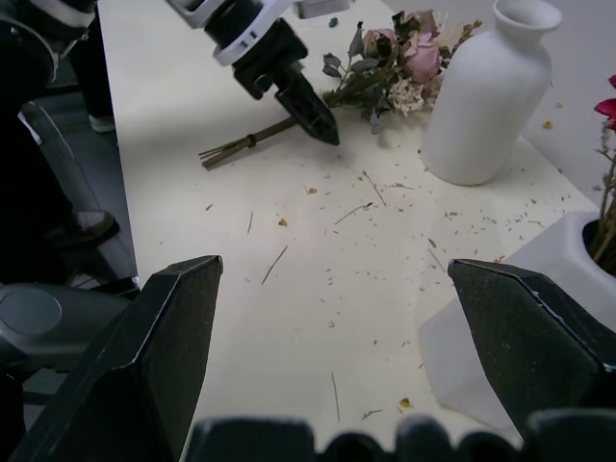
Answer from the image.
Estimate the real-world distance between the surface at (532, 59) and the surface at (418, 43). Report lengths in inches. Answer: 5.0
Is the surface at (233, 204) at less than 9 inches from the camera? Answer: no
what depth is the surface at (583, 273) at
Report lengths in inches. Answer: 5.5
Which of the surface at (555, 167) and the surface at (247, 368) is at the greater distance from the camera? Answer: surface at (555, 167)
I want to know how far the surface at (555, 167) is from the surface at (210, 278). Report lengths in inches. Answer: 15.9
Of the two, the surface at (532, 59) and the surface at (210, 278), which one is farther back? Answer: surface at (532, 59)
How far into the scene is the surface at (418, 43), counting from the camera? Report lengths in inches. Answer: 14.7
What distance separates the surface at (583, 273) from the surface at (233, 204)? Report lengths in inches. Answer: 10.0
